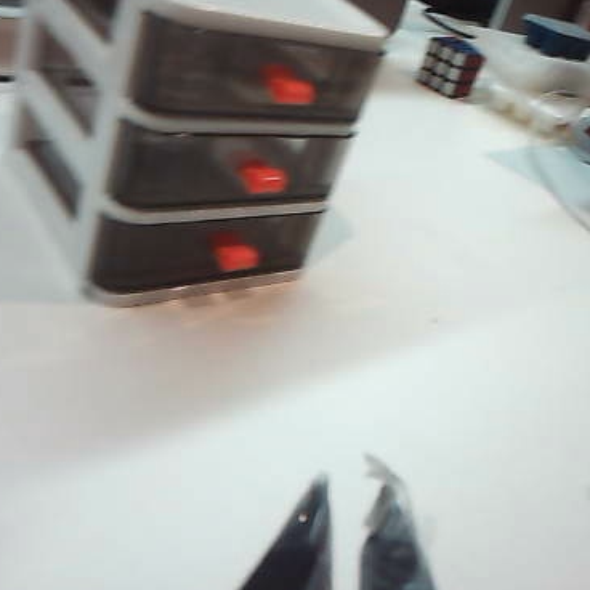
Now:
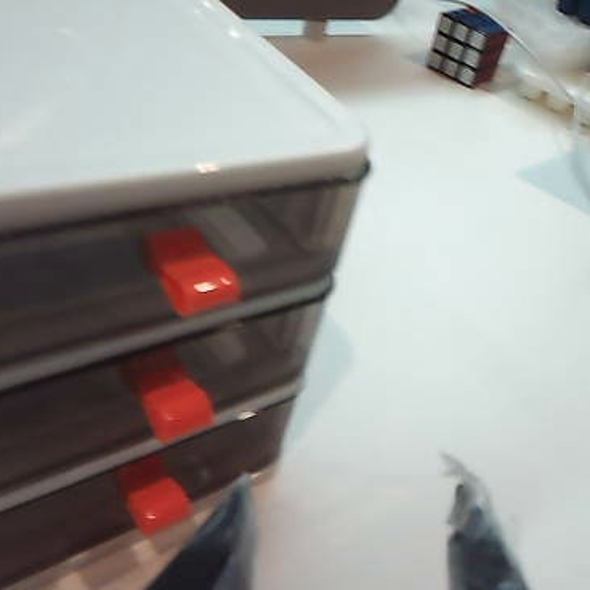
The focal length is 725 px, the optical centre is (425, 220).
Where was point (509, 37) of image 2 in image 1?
[483, 60]
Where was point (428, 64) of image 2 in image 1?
[417, 78]
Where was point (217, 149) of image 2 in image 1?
[297, 19]
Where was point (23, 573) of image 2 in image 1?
[149, 284]
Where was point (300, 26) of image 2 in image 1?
hidden
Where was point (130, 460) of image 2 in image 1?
[222, 218]
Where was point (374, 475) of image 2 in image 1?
[366, 288]
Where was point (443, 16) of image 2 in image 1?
[431, 41]
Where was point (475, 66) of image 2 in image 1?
[455, 80]
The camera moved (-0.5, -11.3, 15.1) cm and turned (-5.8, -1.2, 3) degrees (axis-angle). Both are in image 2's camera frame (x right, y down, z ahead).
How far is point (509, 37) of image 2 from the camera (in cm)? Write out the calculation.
Match in image 1: (483, 60)
Lens distortion: small
Without the rotation = (483, 60) rotated by (5.8, 1.2, -3) degrees = (490, -23)
Disparity in y = -23 − 37 = -60 px
Pixels from centre = -23 − 220 = -243 px
Depth = (focal length × move down − pixels from centre × move ahead) / disparity = (725 × (-11.3) − (-243) × 15.1) / (-60) = (-8192.5 − (-3669.3)) / (-60) = -4523.2 / (-60) = 75.4 cm
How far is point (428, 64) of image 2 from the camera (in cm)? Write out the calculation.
Match in image 1: (417, 78)
Lens distortion: small
Without the rotation = (417, 78) rotated by (5.8, 1.2, -3) degrees = (423, 0)
Disparity in y = 0 − 64 = -64 px
Pixels from centre = 0 − 220 = -220 px
Depth = (focal length × move down − pixels from centre × move ahead) / disparity = (725 × (-11.3) − (-220) × 15.1) / (-64) = (-8192.5 − (-3322)) / (-64) = -4870.5 / (-64) = 76.1 cm
